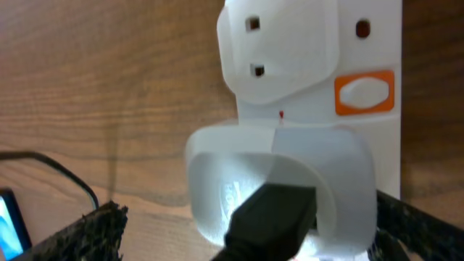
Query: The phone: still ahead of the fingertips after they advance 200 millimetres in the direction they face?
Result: No
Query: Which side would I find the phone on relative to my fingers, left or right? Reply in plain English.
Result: The side of the gripper that the phone is on is the left.
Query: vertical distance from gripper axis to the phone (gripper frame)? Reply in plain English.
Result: To line the gripper up with the phone in its own frame, it must move 184 millimetres down.
